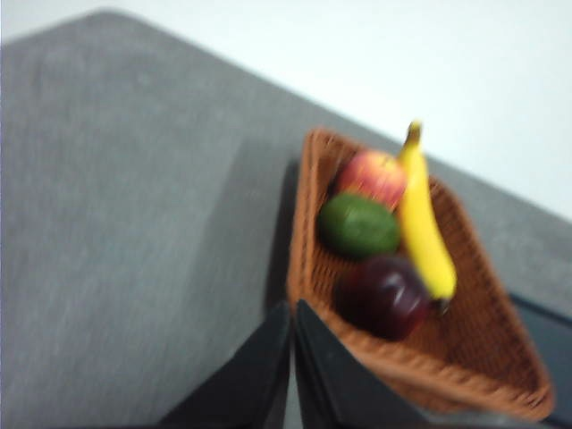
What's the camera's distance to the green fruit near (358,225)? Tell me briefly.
Looks like 0.346 m.

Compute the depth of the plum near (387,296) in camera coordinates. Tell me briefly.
Looks like 0.279 m.

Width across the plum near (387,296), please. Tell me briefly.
0.058 m wide.

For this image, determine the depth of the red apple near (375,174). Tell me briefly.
0.395 m from the camera.

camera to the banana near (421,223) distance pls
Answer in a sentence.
It's roughly 0.403 m from the lens.

